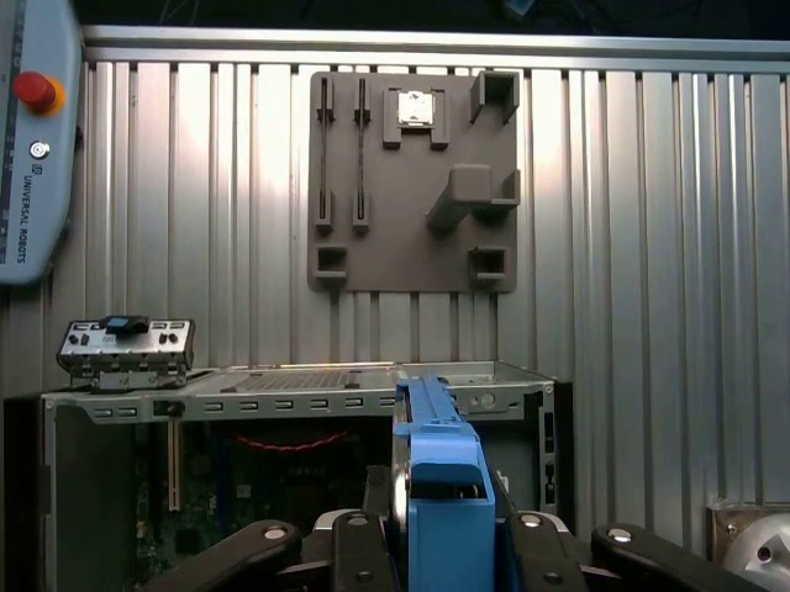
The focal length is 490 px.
the grey holder plate at 412,216 measured width (centimetres) = 20
depth of the grey holder plate at 412,216 (centimetres) = 48
